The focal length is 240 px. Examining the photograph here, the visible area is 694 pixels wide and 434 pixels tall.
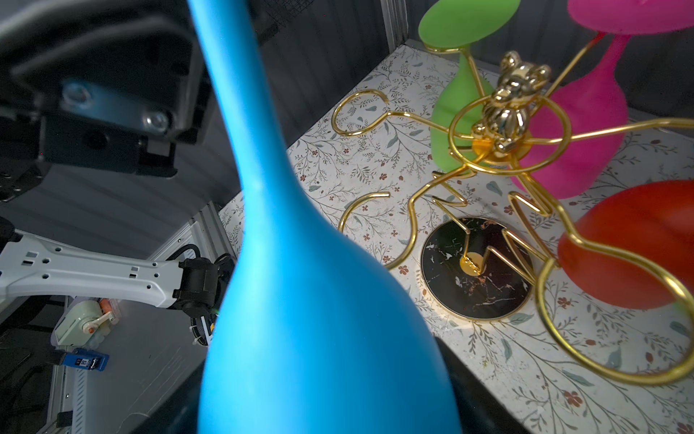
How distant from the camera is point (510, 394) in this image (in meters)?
0.070

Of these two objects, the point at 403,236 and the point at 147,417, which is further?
the point at 403,236

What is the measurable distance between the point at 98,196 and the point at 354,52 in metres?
0.738

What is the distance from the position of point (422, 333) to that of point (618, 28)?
0.216 meters

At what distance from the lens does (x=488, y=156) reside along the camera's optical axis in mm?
165

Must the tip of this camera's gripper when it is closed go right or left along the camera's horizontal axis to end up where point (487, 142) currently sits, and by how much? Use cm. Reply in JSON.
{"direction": "right", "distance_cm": 10.5}

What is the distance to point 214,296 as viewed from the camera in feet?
1.475

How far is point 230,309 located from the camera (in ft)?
0.203

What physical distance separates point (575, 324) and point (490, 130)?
332mm

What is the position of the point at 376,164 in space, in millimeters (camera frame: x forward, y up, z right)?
(557, 101, 97)

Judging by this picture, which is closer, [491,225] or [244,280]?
[244,280]

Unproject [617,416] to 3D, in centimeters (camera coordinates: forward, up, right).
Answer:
(27.5, -21.6, 32.0)

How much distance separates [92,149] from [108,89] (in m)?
0.033

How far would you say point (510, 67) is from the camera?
0.436 feet

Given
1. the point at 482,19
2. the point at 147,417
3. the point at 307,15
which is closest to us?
the point at 147,417

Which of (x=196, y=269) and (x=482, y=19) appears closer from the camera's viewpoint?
(x=482, y=19)

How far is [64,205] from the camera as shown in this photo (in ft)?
1.742

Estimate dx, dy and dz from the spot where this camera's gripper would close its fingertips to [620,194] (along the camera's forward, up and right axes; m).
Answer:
(0.092, 0.063, 0.221)

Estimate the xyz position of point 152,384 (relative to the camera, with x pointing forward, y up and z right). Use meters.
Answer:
(0.516, -0.345, -0.385)

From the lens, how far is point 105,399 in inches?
21.62

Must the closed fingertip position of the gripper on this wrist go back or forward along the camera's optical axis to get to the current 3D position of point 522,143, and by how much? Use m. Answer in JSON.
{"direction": "forward", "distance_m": 0.060}

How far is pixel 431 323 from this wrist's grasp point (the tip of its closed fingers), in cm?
34.4

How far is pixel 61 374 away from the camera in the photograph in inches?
24.24

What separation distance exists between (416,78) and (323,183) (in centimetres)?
35.5

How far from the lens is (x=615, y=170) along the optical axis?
378 mm

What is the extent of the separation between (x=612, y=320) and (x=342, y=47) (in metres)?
0.749

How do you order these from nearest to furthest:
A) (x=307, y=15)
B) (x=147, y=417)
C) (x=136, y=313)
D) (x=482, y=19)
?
(x=147, y=417), (x=482, y=19), (x=307, y=15), (x=136, y=313)
